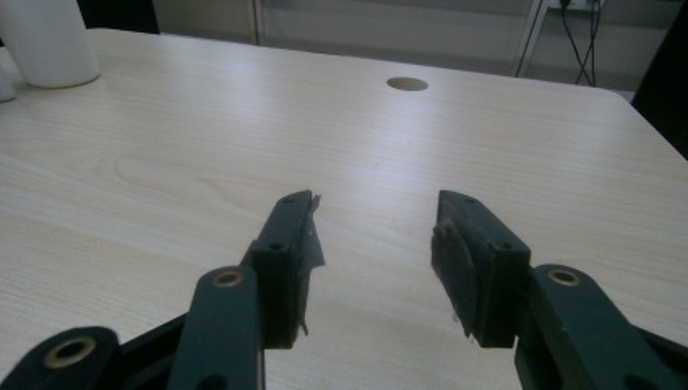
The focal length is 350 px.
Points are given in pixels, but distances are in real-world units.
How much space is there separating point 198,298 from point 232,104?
0.320m

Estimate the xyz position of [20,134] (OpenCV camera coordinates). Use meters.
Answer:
(-0.267, -0.050, 0.290)

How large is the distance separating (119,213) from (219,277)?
186 mm

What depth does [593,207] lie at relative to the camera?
9.31 inches

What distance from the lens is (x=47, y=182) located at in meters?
0.238

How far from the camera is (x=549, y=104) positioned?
386 mm

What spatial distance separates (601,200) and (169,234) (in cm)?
28.3

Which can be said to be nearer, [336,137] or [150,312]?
[150,312]

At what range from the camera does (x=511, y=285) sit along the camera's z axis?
0.236 ft

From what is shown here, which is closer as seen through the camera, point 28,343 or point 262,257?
point 262,257

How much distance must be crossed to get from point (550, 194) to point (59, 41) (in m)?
0.466

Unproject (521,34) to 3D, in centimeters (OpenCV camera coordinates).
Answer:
(72.0, -64.4, 141.5)

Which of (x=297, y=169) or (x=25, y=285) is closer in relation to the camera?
(x=25, y=285)

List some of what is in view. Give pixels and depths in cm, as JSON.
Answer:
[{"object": "table", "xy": [487, 138], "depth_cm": 31.3}]

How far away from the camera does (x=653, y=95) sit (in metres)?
1.057

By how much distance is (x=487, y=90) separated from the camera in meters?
0.414

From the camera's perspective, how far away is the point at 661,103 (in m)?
1.045

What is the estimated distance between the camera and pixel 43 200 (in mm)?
223
